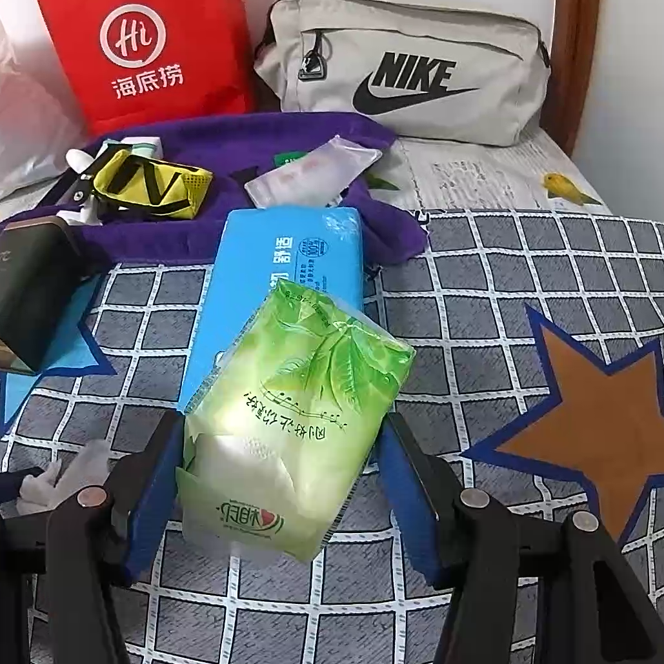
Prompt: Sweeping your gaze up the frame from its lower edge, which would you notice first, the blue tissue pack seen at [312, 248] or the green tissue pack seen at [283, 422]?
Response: the green tissue pack

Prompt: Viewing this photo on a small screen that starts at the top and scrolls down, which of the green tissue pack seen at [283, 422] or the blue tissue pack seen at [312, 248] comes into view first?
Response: the blue tissue pack

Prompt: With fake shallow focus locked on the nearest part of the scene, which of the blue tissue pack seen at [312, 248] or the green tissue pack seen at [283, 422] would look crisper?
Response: the green tissue pack

